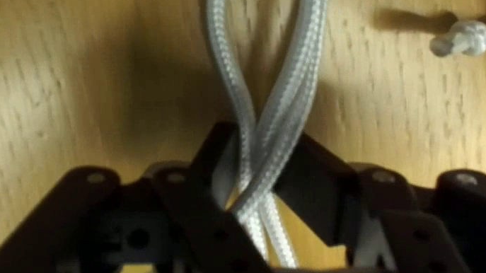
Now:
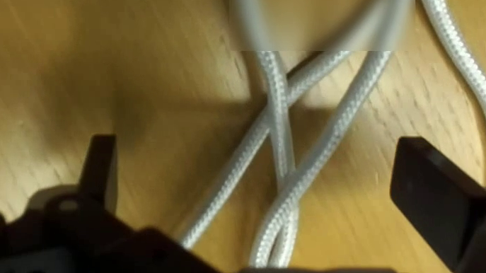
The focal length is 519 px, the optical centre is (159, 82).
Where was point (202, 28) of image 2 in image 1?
out of view
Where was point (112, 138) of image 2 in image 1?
on the gripper
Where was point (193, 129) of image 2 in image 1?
out of view
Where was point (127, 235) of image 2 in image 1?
on the gripper
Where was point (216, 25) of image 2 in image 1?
out of view
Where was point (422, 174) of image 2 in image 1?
on the gripper
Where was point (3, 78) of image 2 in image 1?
out of view
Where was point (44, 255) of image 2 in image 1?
on the gripper
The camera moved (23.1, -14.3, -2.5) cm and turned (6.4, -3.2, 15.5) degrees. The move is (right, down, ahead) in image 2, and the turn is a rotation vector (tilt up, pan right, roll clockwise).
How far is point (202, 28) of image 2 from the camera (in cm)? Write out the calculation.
Match in image 1: out of view, so can't triangulate
Depth ~ 17.8 cm
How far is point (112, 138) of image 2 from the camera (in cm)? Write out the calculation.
Match in image 1: it moves with the camera, so can't triangulate
Depth ~ 15.2 cm
